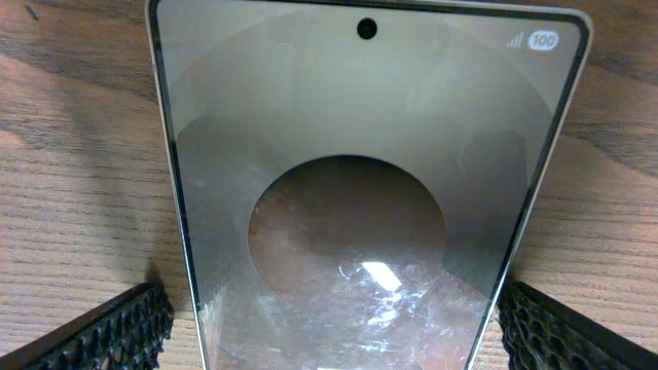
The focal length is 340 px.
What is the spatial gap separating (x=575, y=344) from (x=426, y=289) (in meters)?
0.034

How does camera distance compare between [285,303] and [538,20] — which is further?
[285,303]

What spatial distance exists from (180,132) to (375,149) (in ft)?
0.136

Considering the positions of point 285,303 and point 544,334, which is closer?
point 544,334

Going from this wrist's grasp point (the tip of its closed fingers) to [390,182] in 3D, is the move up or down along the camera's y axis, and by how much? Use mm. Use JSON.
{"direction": "up", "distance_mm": 34}

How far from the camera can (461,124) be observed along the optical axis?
69mm

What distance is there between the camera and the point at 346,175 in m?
0.074

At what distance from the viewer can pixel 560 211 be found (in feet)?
0.275

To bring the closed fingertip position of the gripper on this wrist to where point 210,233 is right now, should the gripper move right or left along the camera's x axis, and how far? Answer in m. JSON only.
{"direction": "left", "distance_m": 0.029}

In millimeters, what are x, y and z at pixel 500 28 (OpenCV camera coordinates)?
(31, -29, 61)

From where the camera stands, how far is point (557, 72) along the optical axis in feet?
0.215

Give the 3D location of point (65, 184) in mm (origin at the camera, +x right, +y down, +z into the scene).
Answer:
(-65, 0, 81)

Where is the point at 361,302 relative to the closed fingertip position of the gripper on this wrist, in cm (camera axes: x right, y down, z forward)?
(0.9, -0.2, -0.5)

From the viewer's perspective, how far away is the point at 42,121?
74 millimetres

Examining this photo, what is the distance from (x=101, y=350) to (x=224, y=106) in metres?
0.060

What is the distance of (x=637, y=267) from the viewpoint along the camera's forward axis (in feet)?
0.300

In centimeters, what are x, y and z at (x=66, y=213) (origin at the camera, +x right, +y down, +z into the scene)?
(-6.8, 0.7, 8.4)

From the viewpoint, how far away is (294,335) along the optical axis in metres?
0.096

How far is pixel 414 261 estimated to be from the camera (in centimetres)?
8.5

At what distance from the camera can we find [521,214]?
0.260 feet

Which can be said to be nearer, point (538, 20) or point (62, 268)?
point (538, 20)

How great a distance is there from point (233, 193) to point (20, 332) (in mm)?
90

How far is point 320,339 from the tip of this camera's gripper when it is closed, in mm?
12

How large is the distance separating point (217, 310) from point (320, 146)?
57 millimetres

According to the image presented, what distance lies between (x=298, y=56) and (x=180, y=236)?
0.183 feet
